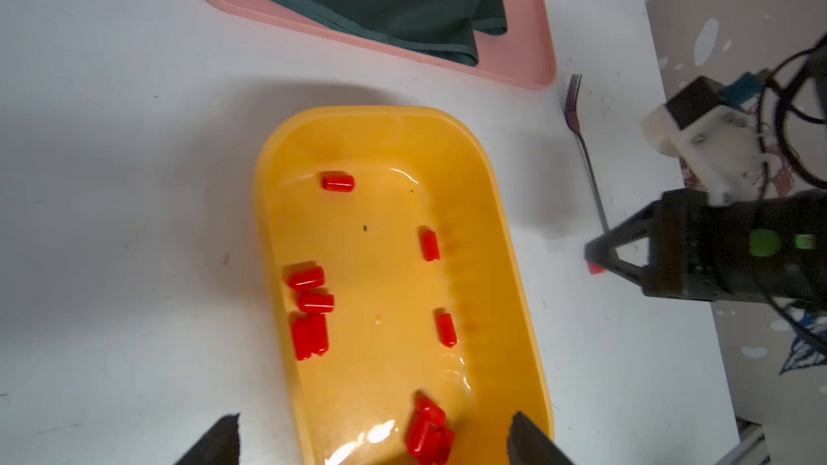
How much distance separates the camera from the dark fork (cm)?
38.9 centimeters.
Lateral shift needed to align the end effector with the dark fork (cm)?
23.5 centimeters right.
fingertips to the yellow box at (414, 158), full move in tool frame pls
Measure in cm.
3.1 centimeters right / 2.4 centimeters up / 19.7 centimeters forward.
